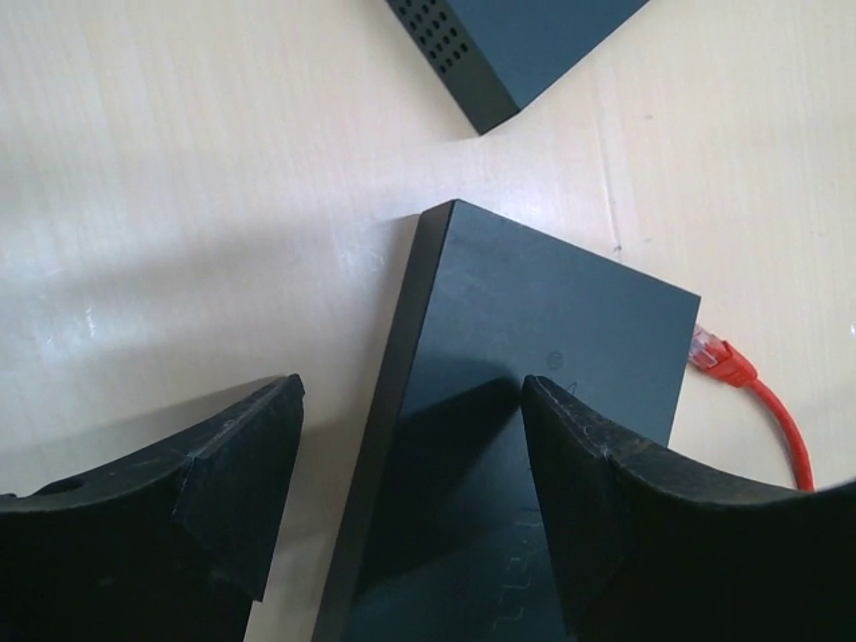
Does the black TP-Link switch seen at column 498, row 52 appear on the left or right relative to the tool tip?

right

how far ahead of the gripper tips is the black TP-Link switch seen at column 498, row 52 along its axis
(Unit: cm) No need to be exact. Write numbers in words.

seven centimetres

